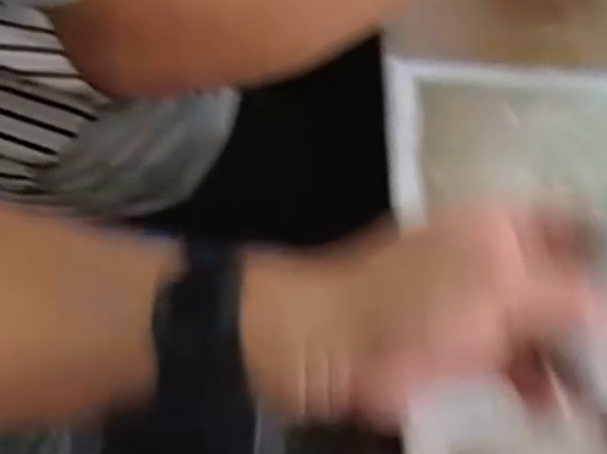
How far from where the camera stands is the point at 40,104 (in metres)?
0.74

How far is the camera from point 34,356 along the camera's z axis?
0.35m

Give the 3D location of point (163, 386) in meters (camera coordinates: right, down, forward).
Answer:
(-0.057, 0.065, 0.367)

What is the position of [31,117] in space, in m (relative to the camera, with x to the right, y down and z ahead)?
(-0.230, -0.093, 0.750)

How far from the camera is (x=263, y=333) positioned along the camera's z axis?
0.36m

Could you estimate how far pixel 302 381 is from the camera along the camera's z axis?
0.37 metres

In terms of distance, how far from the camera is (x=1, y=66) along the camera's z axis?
714 mm

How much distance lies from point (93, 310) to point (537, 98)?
37.3 centimetres

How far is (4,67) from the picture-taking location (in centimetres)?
71.4

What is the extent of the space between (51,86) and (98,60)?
0.21 metres

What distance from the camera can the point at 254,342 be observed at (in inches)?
14.32

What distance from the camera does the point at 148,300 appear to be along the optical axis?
14.15 inches

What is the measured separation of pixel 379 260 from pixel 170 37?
0.23 meters

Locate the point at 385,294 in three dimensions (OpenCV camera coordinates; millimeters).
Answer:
(32, 27, 354)

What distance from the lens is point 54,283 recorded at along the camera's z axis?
36.1 centimetres
